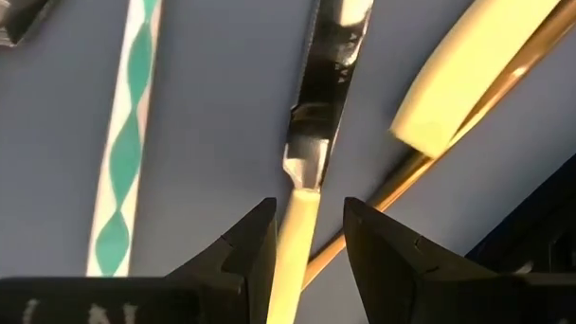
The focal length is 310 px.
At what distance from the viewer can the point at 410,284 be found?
0.209 ft

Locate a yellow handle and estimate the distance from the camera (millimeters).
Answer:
(475,69), 85 millimeters

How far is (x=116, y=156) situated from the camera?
0.09m

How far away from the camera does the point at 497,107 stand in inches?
4.02

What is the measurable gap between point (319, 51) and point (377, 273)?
0.202ft

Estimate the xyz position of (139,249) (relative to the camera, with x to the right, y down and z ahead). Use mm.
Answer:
(-58, 34, 120)

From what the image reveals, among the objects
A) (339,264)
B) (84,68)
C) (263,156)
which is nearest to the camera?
(84,68)

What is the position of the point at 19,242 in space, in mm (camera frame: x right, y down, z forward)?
(-100, 30, 114)

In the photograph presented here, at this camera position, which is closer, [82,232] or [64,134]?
[64,134]

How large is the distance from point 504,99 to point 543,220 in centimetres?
5.9

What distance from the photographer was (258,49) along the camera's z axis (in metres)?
0.09

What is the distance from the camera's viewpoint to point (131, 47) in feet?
0.26

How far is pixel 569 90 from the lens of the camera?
102mm

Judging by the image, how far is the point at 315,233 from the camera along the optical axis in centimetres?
12.5

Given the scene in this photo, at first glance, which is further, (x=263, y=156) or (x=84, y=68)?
(x=263, y=156)

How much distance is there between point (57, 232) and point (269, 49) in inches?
4.04

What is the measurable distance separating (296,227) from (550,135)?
9.9 centimetres

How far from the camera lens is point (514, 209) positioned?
0.421 ft

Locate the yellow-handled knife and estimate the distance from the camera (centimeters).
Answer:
[304, 197], 10.7 centimeters
